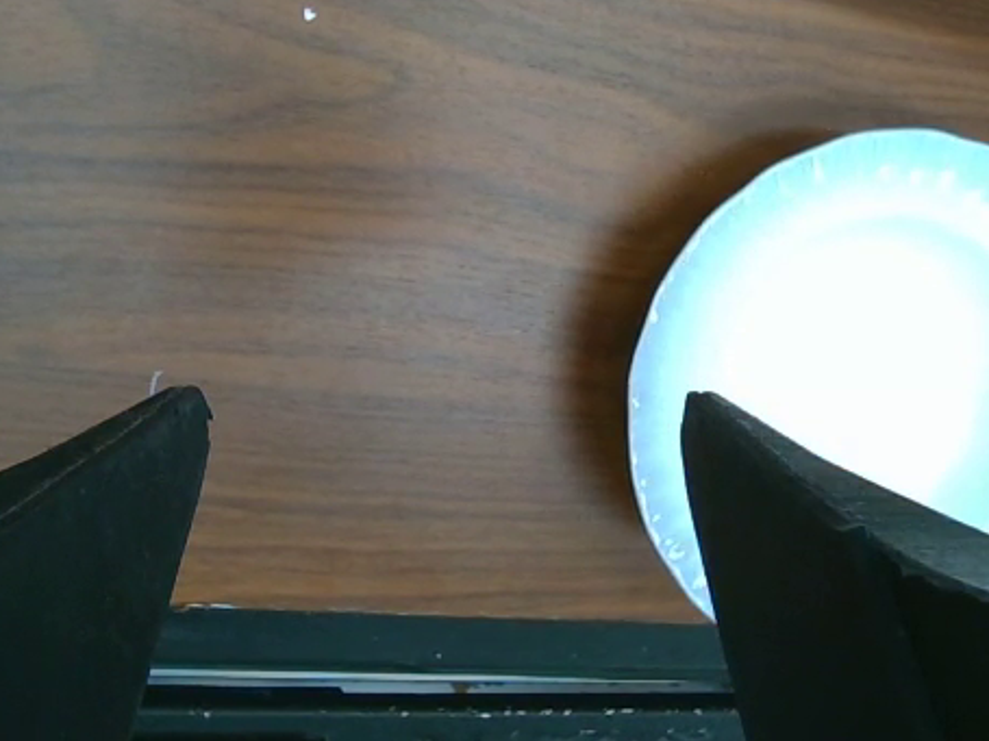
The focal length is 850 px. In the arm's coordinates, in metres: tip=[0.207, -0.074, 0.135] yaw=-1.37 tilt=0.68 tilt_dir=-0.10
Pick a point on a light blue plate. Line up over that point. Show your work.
Light blue plate: at (898, 294)
Where the gripper would land: (365, 270)
Gap right in the picture: about 0.186 m
Gap up in the picture: about -0.013 m
Picture right, in the arm's axes = (cos(yaw), sin(yaw)) = (cos(-1.37), sin(-1.37)) = (0.199, -0.980)
Picture up, in the arm's axes = (-sin(yaw), cos(yaw)) = (0.980, 0.199)
Move = gap right * picture right + gap up * picture up = 0.186 * (0.199, -0.980) + (-0.013) * (0.980, 0.199) = (0.024, -0.185) m
Target = tip + move = (0.207, -0.074) + (0.024, -0.185) = (0.231, -0.259) m
Distance to move = sqrt(0.024^2 + (-0.185)^2) = 0.187 m
Lined up before the move (within 0.02 m)? 0.187 >= 0.02, so no
